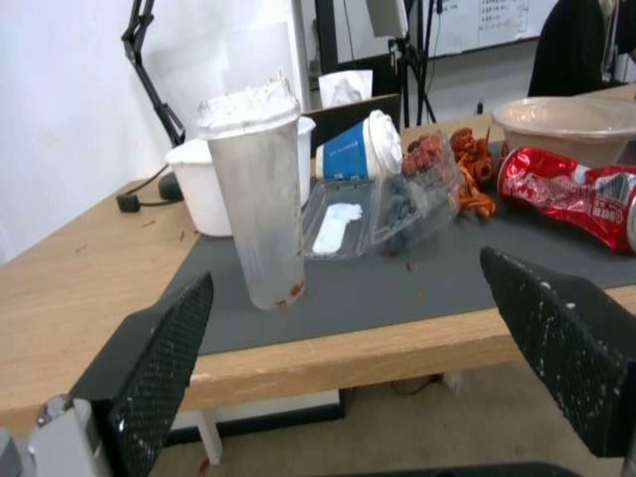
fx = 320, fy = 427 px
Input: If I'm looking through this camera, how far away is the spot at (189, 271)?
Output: 39.9 cm
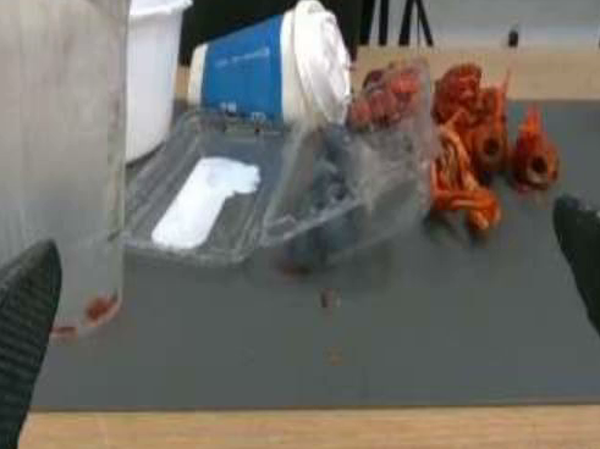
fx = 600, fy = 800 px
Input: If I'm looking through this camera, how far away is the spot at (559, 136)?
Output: 54.5 cm
